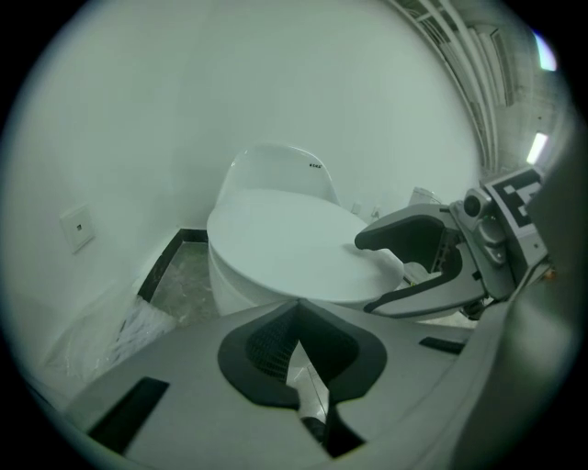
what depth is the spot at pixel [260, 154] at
approx. 39.8 cm
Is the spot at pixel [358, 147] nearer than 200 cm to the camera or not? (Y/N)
Y
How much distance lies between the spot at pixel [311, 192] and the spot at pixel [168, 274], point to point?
approx. 72.4 cm
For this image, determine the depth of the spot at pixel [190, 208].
approx. 65.6 cm
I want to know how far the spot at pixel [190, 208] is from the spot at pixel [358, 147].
approx. 104.4 cm
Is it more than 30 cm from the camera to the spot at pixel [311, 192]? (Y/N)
Y
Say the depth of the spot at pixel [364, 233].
approx. 13.1 cm
